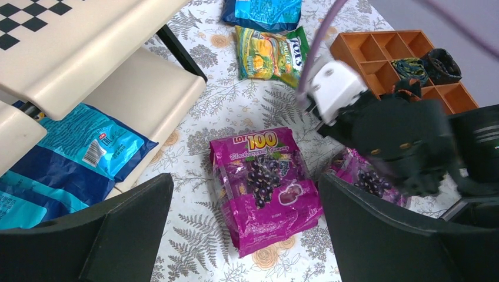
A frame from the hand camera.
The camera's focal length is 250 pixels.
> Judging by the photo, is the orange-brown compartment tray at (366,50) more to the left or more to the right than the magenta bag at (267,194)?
right
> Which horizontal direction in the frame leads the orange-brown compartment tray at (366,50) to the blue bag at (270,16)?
left
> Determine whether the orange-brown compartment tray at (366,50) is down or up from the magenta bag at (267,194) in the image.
up
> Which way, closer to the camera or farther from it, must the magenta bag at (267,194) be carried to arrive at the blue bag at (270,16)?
farther
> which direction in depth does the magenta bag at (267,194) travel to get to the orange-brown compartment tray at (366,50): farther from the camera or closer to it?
farther
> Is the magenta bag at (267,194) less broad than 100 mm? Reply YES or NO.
NO.
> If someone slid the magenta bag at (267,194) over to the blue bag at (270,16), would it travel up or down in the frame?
up
